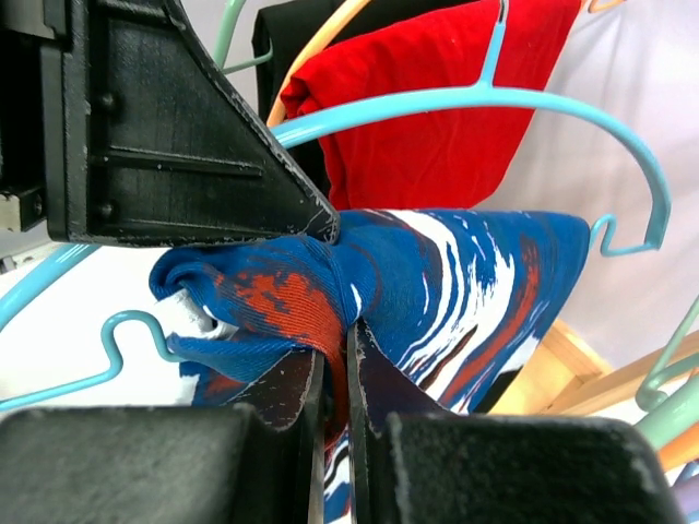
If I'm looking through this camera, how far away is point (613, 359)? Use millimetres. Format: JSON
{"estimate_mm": 652}
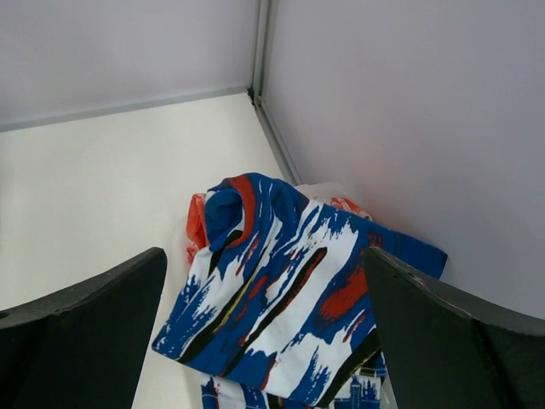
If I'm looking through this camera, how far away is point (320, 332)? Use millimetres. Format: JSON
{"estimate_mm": 352}
